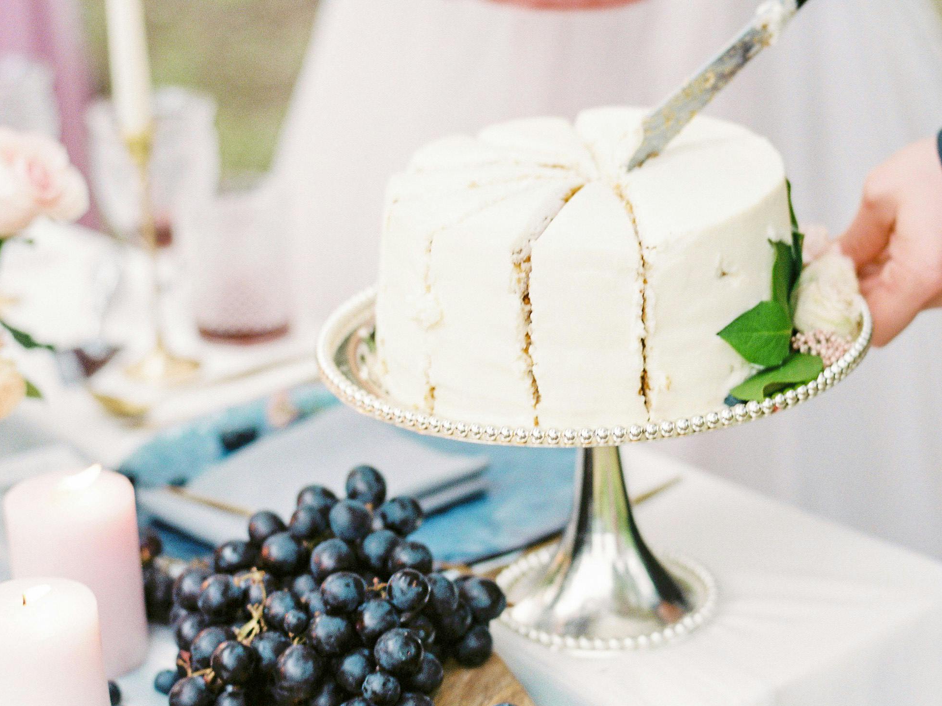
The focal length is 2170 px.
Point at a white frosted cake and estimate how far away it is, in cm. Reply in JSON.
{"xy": [576, 269], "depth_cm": 99.4}
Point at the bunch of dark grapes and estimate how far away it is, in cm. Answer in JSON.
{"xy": [328, 628], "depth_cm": 93.6}
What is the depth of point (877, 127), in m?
1.881
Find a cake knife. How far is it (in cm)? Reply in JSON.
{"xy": [744, 44], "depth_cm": 110.0}
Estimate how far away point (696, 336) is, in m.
1.016
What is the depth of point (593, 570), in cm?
107.8
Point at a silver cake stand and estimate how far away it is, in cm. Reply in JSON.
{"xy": [598, 528], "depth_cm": 107.8}
